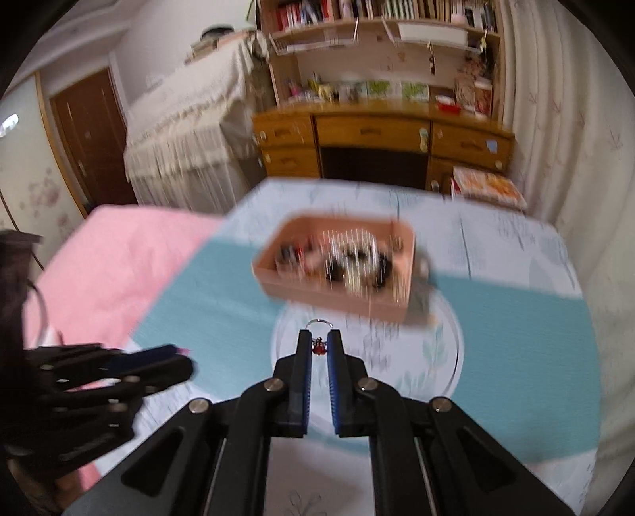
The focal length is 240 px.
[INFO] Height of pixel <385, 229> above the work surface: 0.031 m
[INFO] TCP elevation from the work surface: 0.112 m
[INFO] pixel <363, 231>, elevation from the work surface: 0.022 m
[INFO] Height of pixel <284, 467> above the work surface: 0.000 m
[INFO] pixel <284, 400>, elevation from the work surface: 0.148 m
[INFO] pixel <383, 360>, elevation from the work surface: 0.000 m
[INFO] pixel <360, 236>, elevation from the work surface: 0.018 m
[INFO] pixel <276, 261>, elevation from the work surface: 0.019 m
